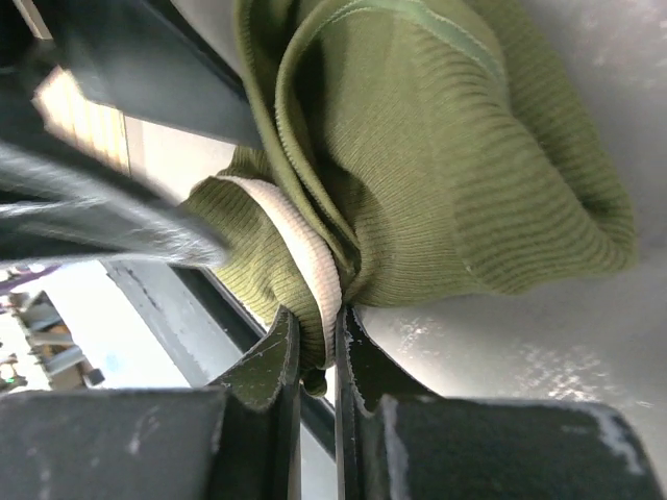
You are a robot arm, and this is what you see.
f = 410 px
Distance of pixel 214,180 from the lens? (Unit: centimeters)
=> approx. 12.8 centimeters
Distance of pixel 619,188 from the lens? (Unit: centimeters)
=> approx. 7.8 centimeters
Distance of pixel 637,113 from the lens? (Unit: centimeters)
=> approx. 7.5 centimeters
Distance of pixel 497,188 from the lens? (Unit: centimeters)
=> approx. 7.6 centimeters
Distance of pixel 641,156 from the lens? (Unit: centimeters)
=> approx. 7.7 centimeters
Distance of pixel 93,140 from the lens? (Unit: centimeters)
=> approx. 24.5 centimeters
